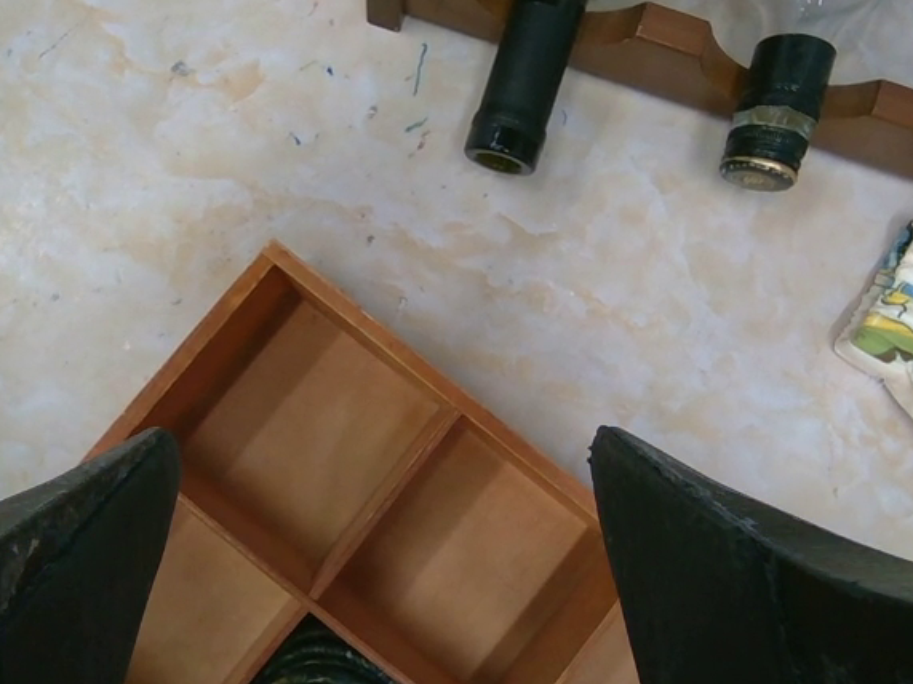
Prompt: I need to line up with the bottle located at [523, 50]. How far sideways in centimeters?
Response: I'd say 4.9 centimeters to the right.

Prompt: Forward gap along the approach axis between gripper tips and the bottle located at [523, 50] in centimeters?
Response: Roughly 17.0 centimeters ahead of the tips.

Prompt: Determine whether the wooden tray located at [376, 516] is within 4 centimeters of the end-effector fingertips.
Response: No.

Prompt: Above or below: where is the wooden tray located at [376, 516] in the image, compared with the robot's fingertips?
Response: In the image, the wooden tray located at [376, 516] is below the robot's fingertips.

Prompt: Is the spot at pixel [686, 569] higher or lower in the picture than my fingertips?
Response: The spot at pixel [686, 569] is lower in the picture.

